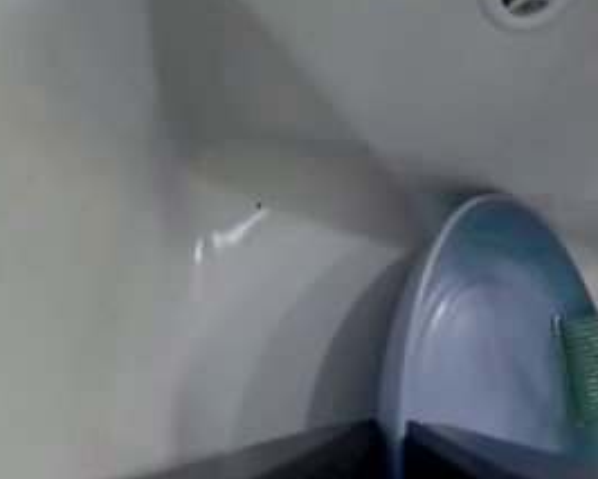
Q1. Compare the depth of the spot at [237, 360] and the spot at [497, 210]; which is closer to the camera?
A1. the spot at [237, 360]

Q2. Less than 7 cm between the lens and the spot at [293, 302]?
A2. no

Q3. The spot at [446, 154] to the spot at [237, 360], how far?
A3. approximately 11.2 cm

